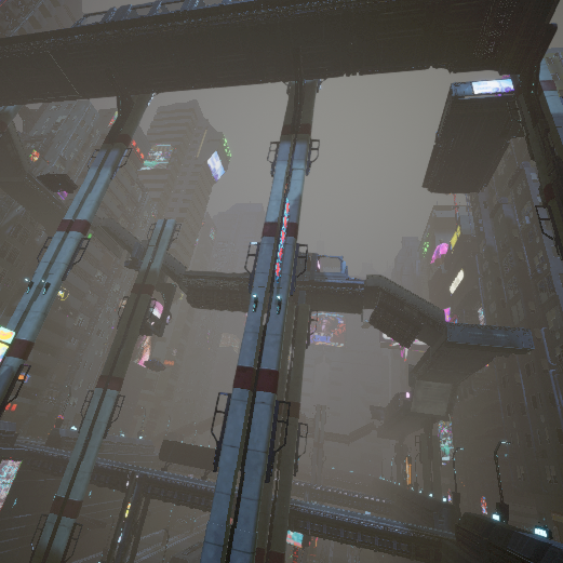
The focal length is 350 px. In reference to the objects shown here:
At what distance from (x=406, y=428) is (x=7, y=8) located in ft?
286

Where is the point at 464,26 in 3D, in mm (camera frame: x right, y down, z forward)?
(11600, -16360, 21922)

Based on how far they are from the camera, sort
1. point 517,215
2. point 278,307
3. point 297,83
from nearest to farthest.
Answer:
1. point 278,307
2. point 297,83
3. point 517,215

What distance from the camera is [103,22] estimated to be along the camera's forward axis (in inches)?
968

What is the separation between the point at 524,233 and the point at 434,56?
74.3 feet

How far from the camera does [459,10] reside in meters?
21.1

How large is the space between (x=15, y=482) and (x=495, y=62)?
55.3 m

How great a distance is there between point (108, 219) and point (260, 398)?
33628 millimetres

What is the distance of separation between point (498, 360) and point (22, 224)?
62725mm

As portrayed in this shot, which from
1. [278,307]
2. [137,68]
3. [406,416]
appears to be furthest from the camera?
[406,416]

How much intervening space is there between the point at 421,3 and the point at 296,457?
31.0 metres

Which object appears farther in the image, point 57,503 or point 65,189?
point 65,189

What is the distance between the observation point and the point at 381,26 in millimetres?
22334

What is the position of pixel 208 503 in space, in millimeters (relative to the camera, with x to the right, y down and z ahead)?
(-6633, 19473, 31396)

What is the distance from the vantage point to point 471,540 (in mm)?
23817

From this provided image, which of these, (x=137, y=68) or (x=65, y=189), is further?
(x=65, y=189)

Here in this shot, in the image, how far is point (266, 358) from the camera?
701 inches

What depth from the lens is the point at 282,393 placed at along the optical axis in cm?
2717

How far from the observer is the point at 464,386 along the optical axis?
5341 cm

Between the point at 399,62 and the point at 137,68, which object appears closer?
the point at 399,62

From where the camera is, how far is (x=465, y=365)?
36.2m

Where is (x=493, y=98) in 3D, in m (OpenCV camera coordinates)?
(15.34, -13.38, 25.42)

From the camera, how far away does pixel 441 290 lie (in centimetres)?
7361
